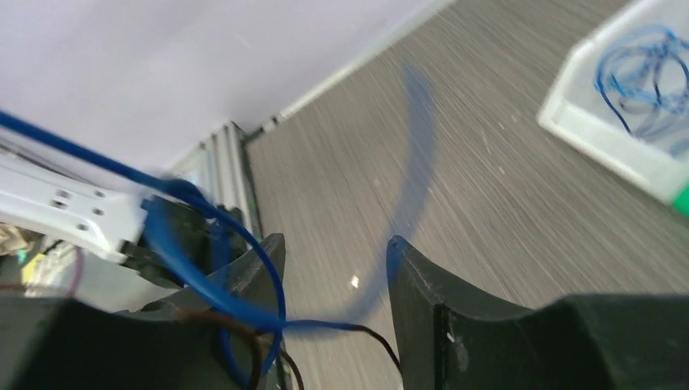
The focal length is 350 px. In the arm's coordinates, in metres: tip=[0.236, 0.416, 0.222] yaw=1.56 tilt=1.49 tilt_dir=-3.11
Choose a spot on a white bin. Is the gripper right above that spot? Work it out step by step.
White bin: at (644, 156)
Where the gripper would land: (447, 343)
Error right in the picture ~ 0.176 m
Error up in the picture ~ 0.101 m
Picture right, in the arm's axes = (cos(yaw), sin(yaw)) = (cos(1.56), sin(1.56)) = (0.011, 1.000)
Picture up, in the arm's axes = (-sin(yaw), cos(yaw)) = (-1.000, 0.011)
Move = error right * picture right + error up * picture up = 0.176 * (0.011, 1.000) + 0.101 * (-1.000, 0.011) = (-0.099, 0.177) m
Target = tip + move = (0.236, 0.416) + (-0.099, 0.177) = (0.137, 0.593) m
Length of the move = sqrt((-0.099)**2 + 0.177**2) = 0.203 m
Lined up (within 0.02 m)? 0.203 >= 0.02, so no
